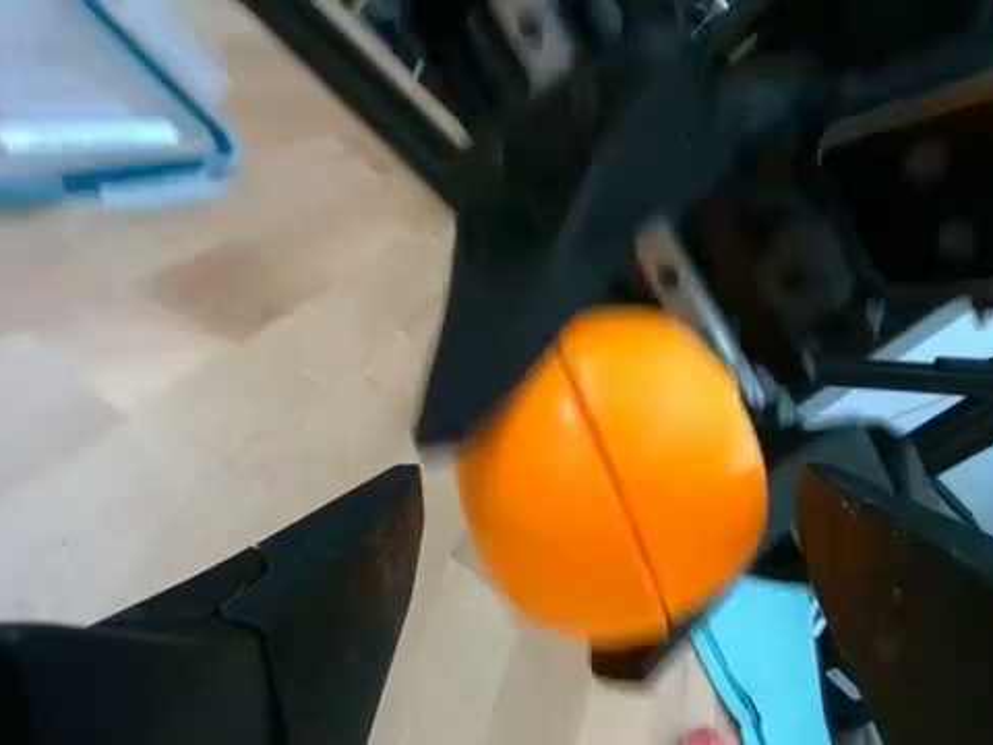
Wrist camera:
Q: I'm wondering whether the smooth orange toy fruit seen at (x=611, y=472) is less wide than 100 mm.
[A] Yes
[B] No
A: [A]
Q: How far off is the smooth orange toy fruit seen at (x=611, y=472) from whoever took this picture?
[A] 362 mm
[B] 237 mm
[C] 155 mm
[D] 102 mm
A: [D]
